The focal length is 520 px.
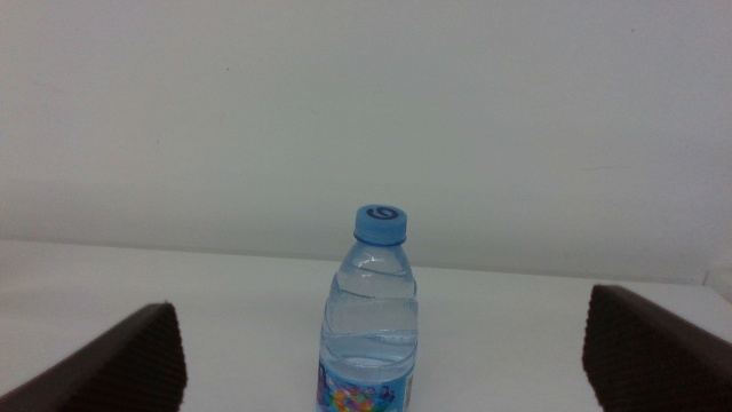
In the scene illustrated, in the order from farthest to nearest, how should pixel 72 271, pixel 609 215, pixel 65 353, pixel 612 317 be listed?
1. pixel 609 215
2. pixel 72 271
3. pixel 65 353
4. pixel 612 317

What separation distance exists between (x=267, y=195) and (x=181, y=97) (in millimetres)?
150

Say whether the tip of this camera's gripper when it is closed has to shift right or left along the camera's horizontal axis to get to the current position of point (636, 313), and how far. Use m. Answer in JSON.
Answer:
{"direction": "right", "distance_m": 0.048}

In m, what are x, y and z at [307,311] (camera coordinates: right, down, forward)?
(-0.052, 0.104, 0.522)

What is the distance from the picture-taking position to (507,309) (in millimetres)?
555

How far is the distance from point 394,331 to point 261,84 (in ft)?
1.175

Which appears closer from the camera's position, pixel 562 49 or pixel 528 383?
pixel 528 383

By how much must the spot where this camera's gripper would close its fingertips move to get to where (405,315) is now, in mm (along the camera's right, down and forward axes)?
(25, 41, 235)

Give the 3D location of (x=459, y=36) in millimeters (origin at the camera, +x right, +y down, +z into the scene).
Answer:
(112, -191, 575)

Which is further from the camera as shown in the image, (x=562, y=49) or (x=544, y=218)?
(x=544, y=218)

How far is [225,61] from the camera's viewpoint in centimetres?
58.5

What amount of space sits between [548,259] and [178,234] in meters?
0.479

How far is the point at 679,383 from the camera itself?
83mm

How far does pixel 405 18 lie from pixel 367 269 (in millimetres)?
338

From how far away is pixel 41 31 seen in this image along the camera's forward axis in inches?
22.44

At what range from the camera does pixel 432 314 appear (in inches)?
20.97

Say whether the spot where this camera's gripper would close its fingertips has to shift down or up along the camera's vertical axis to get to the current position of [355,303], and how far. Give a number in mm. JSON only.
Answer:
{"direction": "down", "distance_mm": 32}

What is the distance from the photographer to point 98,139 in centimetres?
61.5

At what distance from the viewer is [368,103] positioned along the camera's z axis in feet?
1.980

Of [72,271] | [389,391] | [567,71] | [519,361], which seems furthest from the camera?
[567,71]

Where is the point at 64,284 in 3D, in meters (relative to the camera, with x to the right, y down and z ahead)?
(-0.295, 0.076, 0.521)

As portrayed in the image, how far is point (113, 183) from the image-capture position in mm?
635

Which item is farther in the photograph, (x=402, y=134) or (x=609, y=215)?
(x=609, y=215)

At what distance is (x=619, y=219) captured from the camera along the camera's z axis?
2.159 ft

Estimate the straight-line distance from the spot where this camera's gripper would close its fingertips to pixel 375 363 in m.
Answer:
0.249

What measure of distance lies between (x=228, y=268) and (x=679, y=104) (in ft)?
1.825

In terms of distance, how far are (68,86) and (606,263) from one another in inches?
27.38
